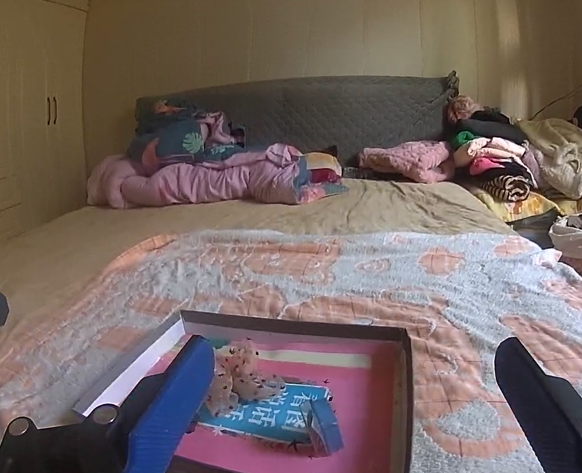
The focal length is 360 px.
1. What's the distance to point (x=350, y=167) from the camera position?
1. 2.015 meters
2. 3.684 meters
1
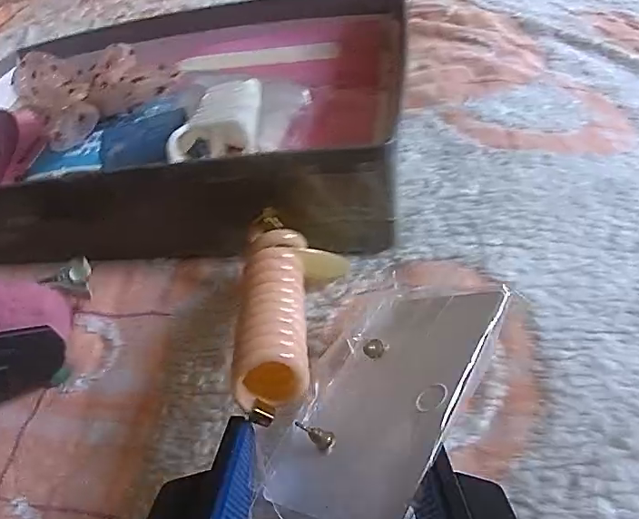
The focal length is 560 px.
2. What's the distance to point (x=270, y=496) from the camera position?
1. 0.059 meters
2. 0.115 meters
2
